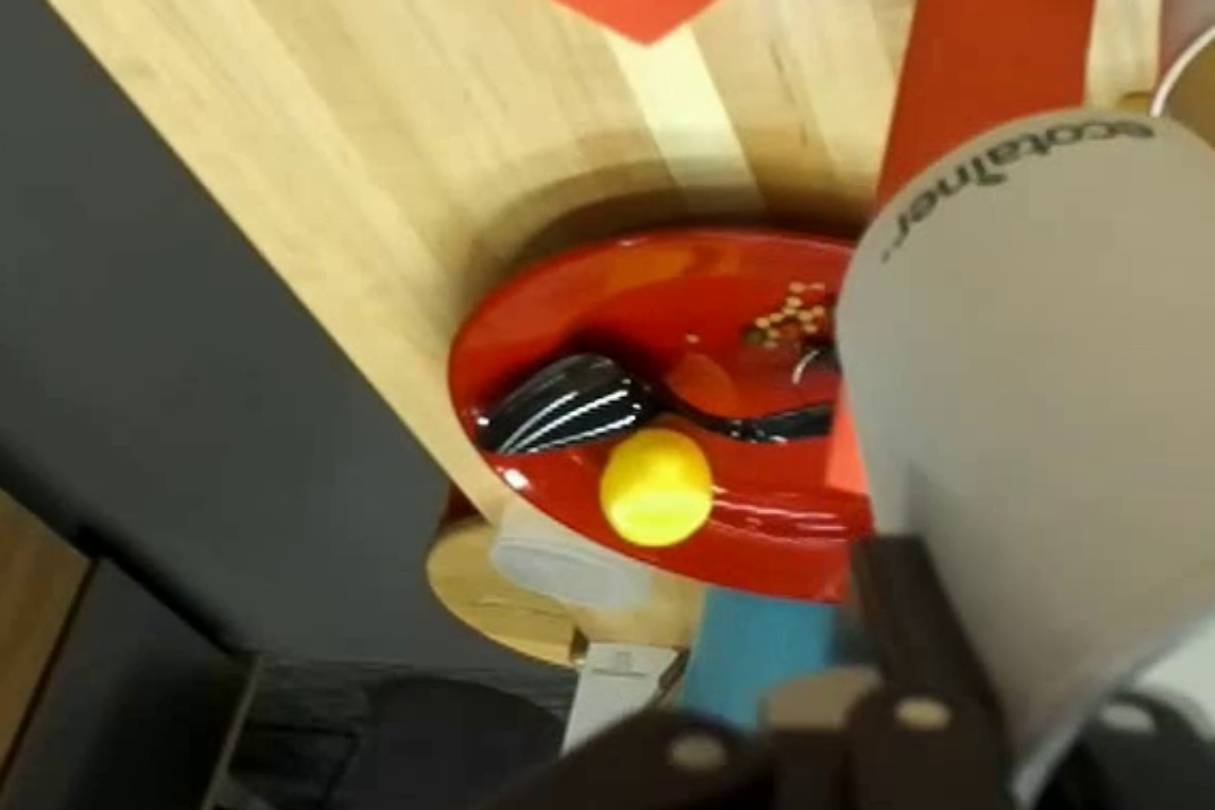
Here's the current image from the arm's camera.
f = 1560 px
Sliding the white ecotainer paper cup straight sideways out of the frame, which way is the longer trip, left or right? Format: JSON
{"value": "left"}
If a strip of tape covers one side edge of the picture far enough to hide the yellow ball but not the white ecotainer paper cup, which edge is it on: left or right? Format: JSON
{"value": "left"}
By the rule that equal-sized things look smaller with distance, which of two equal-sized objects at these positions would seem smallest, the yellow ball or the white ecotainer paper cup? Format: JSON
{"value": "the yellow ball"}
